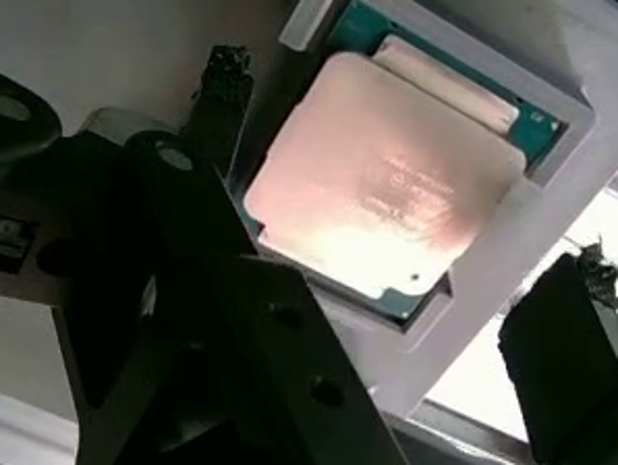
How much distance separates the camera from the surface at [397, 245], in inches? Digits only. 6.3
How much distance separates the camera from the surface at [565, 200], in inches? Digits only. 6.7
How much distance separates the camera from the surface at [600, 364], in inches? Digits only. 4.9
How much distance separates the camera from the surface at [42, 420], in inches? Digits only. 8.6
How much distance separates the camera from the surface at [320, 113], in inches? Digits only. 5.8
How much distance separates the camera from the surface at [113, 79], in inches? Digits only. 6.3
